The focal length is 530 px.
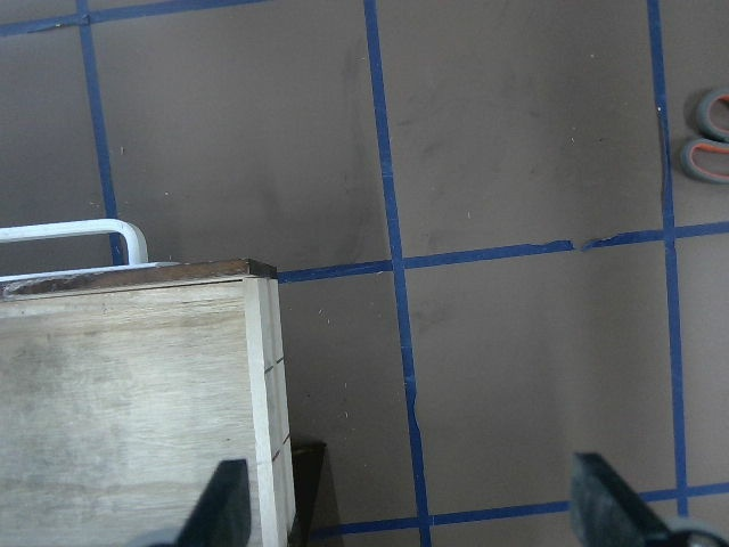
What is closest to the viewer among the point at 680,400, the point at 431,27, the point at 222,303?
the point at 222,303

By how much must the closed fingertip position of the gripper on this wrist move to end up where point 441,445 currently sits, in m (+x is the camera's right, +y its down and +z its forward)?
(0.056, 0.096, 0.320)

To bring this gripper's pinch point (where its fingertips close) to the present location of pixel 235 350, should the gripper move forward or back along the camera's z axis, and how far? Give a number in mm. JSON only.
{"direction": "forward", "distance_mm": 196}

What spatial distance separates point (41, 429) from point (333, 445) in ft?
0.761

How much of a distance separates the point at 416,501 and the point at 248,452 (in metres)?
0.201

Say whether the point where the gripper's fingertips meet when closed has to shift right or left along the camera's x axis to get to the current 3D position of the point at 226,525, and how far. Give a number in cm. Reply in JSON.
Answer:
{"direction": "left", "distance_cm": 4.4}

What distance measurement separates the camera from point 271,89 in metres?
0.448

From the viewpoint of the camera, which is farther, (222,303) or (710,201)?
(710,201)

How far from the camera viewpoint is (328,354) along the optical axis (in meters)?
0.473

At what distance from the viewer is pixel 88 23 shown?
0.443m

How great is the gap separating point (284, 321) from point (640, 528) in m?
0.383

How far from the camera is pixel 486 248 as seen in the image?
46.1cm

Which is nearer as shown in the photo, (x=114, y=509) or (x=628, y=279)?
(x=114, y=509)

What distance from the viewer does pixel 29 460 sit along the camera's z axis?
36.2 cm

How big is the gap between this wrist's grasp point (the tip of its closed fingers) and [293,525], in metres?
0.226

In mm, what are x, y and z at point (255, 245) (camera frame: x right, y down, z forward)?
(-96, -26, 463)

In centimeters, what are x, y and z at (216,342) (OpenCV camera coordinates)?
(-10.0, 4.5, 35.7)

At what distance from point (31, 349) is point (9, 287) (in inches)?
3.41

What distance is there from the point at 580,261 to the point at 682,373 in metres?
0.139

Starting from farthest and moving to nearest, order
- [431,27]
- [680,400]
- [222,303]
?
[680,400] → [431,27] → [222,303]

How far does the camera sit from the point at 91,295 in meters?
0.355

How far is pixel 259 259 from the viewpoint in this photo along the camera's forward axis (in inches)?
18.31

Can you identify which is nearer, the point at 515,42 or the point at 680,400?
the point at 515,42

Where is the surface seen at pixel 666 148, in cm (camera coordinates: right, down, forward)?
(25.8, -10.8, 45.1)

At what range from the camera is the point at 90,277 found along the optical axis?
298 mm

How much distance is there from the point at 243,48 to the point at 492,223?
10.20 inches

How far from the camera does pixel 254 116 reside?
17.75 inches
